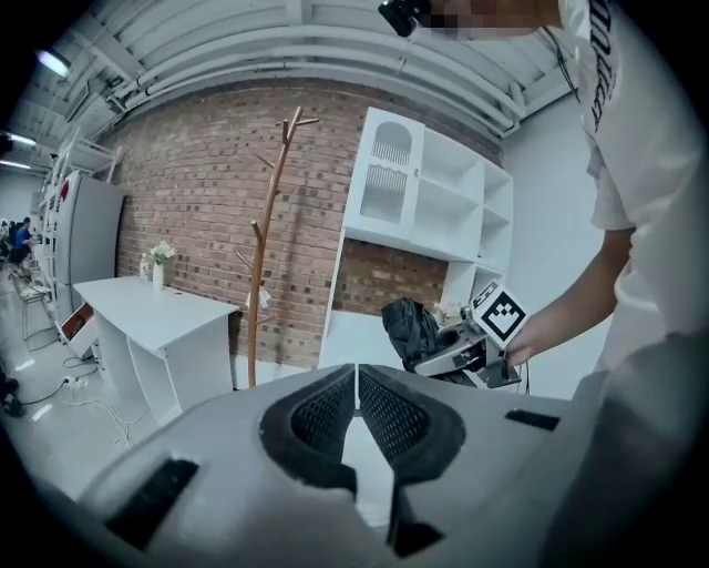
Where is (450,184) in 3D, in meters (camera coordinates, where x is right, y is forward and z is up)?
(0.638, 0.931, 0.653)

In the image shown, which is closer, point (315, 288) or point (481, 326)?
point (481, 326)

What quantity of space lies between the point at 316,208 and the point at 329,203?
0.08 m

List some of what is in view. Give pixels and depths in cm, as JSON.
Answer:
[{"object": "umbrella", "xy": [409, 330], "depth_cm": 25.5}]

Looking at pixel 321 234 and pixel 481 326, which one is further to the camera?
pixel 321 234

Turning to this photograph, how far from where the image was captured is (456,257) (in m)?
0.81

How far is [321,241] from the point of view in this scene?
963 mm

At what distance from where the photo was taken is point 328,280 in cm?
99.7

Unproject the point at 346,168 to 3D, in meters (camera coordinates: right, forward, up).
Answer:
(-0.049, 0.918, 0.710)

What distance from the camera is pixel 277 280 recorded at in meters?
0.96

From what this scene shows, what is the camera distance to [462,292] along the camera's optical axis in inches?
32.71

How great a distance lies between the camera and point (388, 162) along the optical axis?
0.64 meters

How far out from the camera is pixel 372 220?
2.174ft

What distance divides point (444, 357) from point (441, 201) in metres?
0.91

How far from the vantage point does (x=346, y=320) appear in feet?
3.12

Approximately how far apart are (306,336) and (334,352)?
0.43 m

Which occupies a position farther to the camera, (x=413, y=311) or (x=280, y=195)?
(x=280, y=195)

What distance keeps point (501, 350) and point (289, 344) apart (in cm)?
109.2
